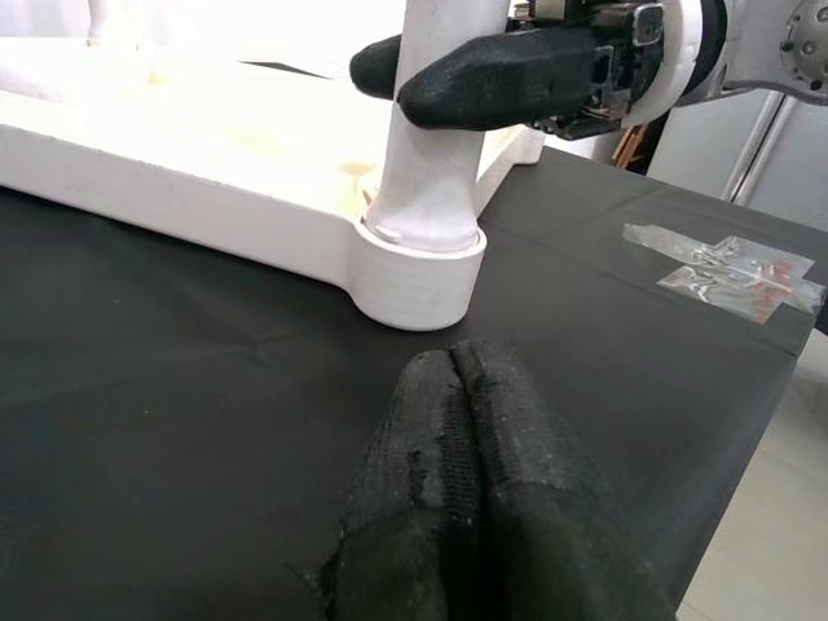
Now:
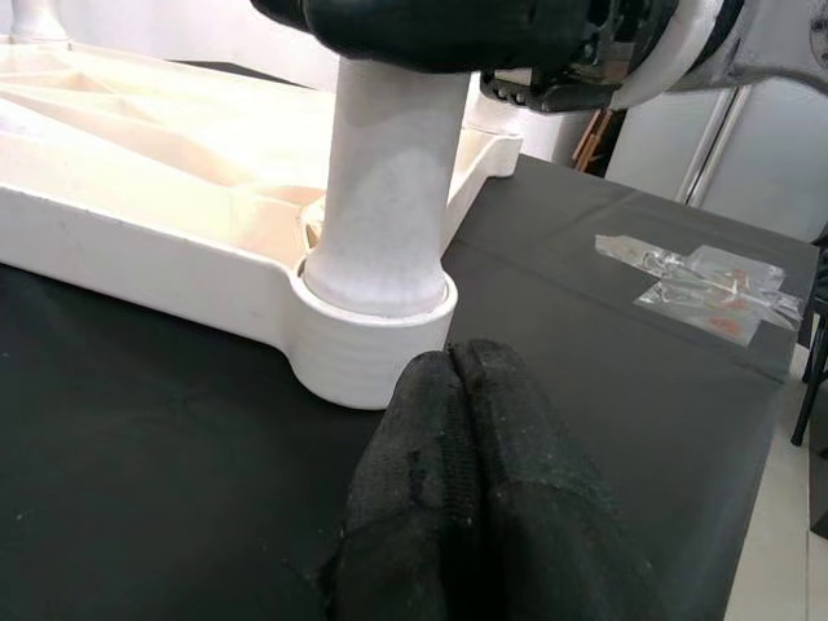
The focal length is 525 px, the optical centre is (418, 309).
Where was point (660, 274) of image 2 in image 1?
[685, 260]
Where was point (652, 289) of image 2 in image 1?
[676, 272]
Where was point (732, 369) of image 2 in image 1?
[745, 342]
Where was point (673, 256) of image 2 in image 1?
[699, 245]
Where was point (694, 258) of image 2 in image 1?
[720, 246]
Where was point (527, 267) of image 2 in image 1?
[556, 249]
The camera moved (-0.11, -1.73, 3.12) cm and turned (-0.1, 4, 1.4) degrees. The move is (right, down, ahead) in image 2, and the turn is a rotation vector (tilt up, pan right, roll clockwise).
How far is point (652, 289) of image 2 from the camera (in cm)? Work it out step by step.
Match in image 1: (676, 272)
Lens distortion: small
With the camera's turn undone = (676, 272) rotated by (0.1, -4, -1.4) degrees = (631, 267)
Parallax in y = 267 - 289 = -22 px
Pixels from centre = 267 - 309 = -42 px
Depth = (focal length × move down - pixels from centre × move ahead) / parallax = (525 × (-1.73) - (-42) × 3.12) / (-22) = (-908.25 - (-131.04)) / (-22) = -777.21 / (-22) = 35.3 cm
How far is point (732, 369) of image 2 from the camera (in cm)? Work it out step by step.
Match in image 1: (745, 342)
Lens distortion: small
With the camera's turn undone = (745, 342) rotated by (0.1, -4, -1.4) degrees = (697, 333)
Parallax in y = 333 - 369 = -36 px
Pixels from centre = 333 - 309 = 24 px
Depth = (focal length × move down - pixels from centre × move ahead) / parallax = (525 × (-1.73) - 24 × 3.12) / (-36) = (-908.25 - 74.88) / (-36) = -983.13 / (-36) = 27.3 cm
